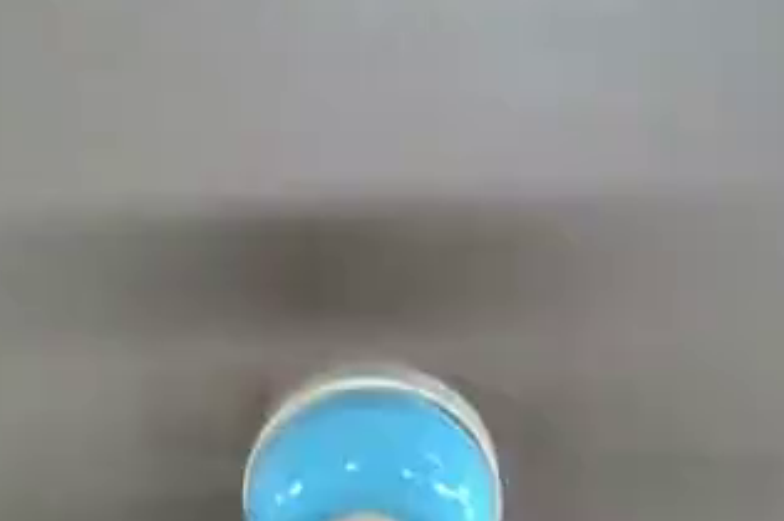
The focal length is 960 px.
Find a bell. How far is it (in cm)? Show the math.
Position in the image: (373, 482)
Edges: (260, 435), (502, 510)
Apparent size = √((502 − 260)² + (510 − 435)²) = 253 px
Physical size ≈ 5.9 cm
Depth = focal length × physical size / apparent size = 960 × 5.9 / 253 = 22.4 cm
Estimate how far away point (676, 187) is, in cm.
22.4
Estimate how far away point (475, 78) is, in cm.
22.0
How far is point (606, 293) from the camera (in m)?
0.229
